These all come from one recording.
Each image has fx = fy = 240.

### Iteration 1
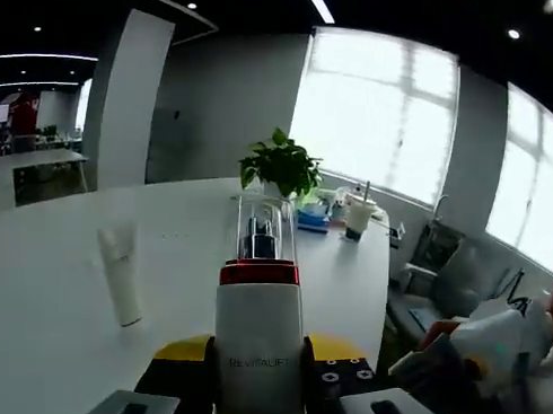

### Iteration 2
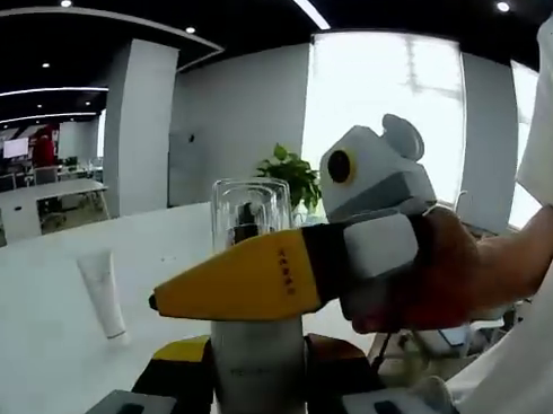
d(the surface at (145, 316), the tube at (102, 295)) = 0.5 ft
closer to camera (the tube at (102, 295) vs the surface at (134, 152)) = the tube at (102, 295)
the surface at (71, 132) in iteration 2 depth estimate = 13.2 ft
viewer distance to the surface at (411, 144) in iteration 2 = 0.5 ft
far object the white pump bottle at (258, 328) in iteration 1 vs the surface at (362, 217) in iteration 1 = the surface at (362, 217) in iteration 1
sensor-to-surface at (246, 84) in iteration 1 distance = 8.6 ft
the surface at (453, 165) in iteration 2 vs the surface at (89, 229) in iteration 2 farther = the surface at (453, 165) in iteration 2
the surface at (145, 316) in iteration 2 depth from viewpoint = 1.3 ft
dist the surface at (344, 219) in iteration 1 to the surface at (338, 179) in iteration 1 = 4.5 ft
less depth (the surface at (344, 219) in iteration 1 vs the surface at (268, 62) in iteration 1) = the surface at (344, 219) in iteration 1
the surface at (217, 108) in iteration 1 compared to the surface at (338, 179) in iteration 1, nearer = the surface at (338, 179) in iteration 1
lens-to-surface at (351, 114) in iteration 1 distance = 7.6 ft
